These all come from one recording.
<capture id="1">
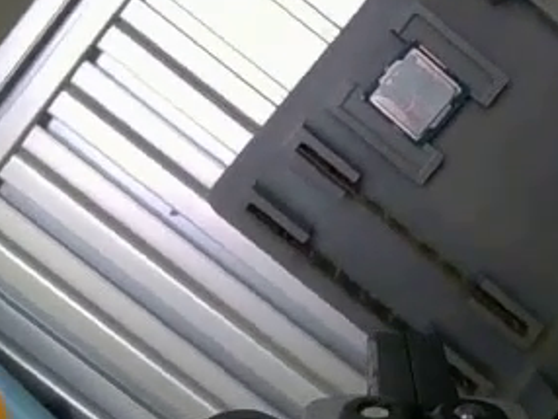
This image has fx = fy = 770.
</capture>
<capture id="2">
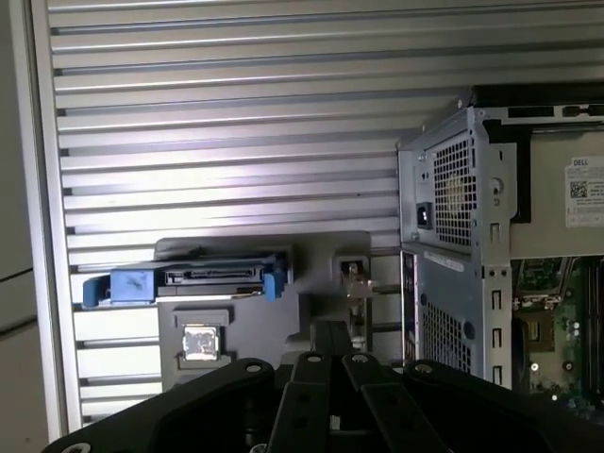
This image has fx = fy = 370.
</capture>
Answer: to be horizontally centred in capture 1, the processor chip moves left.
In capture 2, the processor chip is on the left.
